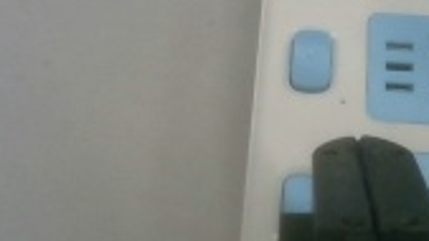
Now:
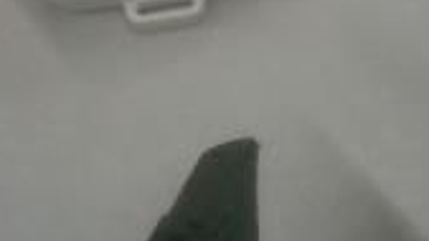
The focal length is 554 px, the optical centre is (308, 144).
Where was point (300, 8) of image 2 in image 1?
out of view
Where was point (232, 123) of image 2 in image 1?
out of view
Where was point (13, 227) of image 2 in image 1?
out of view
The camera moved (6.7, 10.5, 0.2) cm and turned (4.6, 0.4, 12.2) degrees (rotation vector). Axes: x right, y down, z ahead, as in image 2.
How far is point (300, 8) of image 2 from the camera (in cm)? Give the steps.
In image 1: out of view, so can't triangulate
Estimated depth ≈ 15.4 cm
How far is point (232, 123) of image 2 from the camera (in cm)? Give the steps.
In image 1: out of view, so can't triangulate
Estimated depth ≈ 14.2 cm
